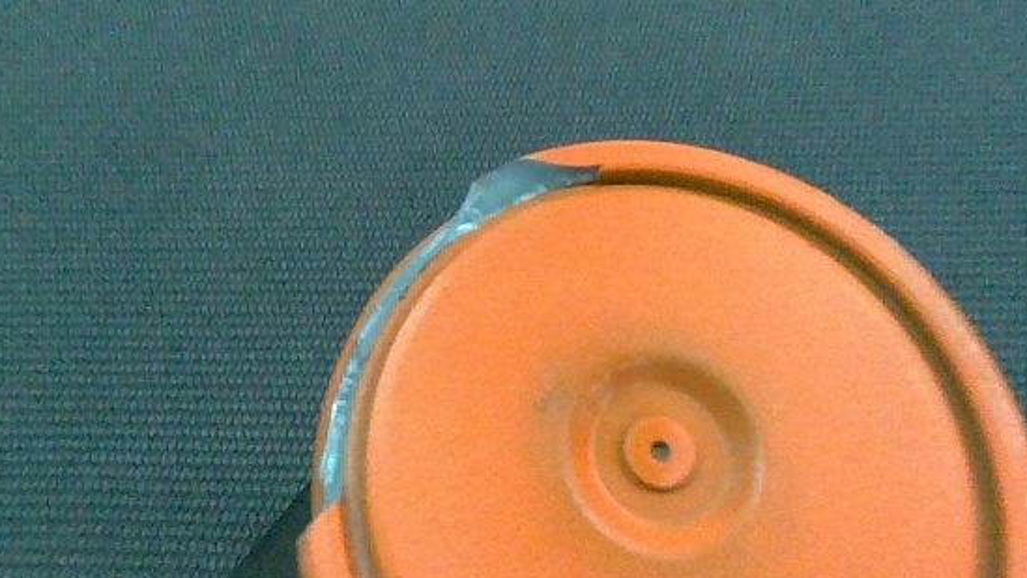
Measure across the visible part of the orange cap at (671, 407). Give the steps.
Actual span ≈ 5.7 cm
Edges: (326, 407), (1016, 407)
Apparent span = 1016 - 326 = 690 px
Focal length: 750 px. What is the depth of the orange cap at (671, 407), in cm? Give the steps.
Distance = focal length * actual span / apparent span = 750 * 5.7 / 690 = 6.2 cm
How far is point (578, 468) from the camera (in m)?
0.061
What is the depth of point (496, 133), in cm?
16.8
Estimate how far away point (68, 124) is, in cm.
17.4
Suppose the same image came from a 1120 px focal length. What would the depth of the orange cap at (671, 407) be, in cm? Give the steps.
Distance = focal length * actual span / apparent span = 1120 * 5.7 / 690 = 9.3 cm
